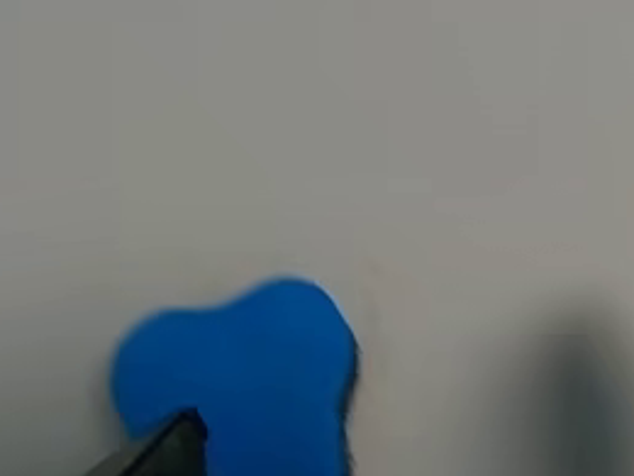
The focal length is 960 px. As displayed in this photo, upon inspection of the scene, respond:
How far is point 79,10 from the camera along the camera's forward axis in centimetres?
19.1

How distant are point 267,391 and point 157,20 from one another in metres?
0.075

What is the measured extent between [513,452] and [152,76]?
3.77 inches

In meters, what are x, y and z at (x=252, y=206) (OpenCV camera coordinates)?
(-0.011, -0.006, 0.176)

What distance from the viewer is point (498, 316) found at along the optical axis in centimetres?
16.7

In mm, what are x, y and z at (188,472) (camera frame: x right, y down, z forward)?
(-16, 29, 121)

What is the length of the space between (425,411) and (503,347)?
18 millimetres

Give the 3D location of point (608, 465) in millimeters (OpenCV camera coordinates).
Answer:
(50, 39, 158)

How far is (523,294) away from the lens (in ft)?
0.552

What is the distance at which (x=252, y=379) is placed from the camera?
6.50 inches

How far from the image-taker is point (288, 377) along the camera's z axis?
0.540 ft

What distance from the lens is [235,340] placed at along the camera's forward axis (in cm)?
16.7

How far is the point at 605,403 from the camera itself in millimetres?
161

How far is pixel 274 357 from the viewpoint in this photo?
166 millimetres

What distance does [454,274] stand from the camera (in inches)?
6.69
